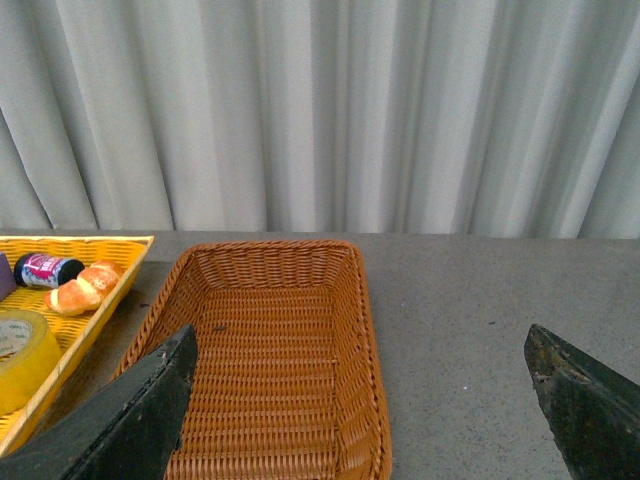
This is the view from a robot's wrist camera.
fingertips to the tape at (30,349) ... 16 in
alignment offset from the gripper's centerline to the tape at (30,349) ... 12 in to the left / 8 in down
